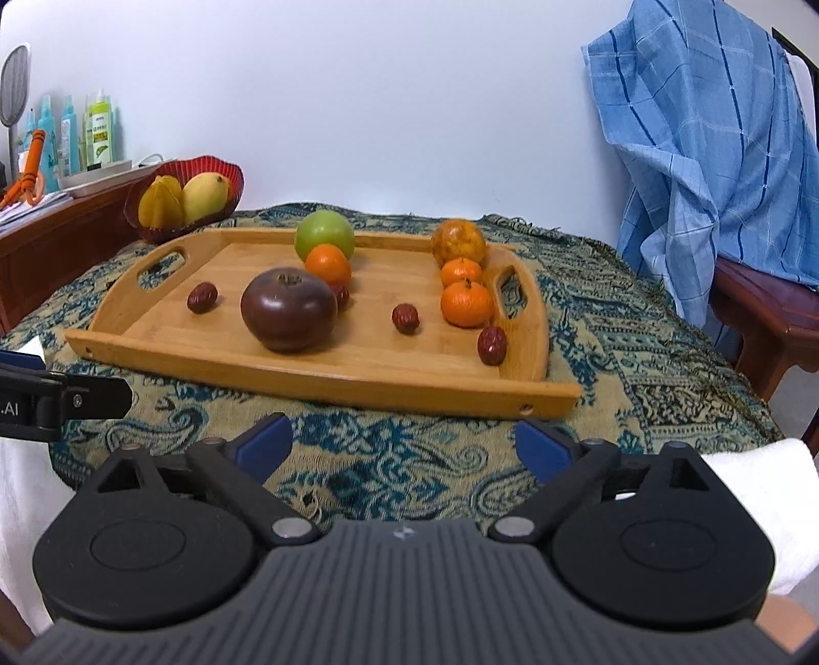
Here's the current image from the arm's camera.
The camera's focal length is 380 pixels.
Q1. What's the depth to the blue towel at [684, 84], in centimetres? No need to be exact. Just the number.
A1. 44

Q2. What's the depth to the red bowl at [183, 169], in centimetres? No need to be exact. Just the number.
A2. 61

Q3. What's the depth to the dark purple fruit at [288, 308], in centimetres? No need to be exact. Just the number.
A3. 23

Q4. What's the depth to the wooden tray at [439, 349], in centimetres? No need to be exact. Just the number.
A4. 27

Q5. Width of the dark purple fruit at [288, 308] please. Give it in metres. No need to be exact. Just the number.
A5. 0.06

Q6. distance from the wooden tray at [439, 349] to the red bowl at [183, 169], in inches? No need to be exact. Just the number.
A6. 26

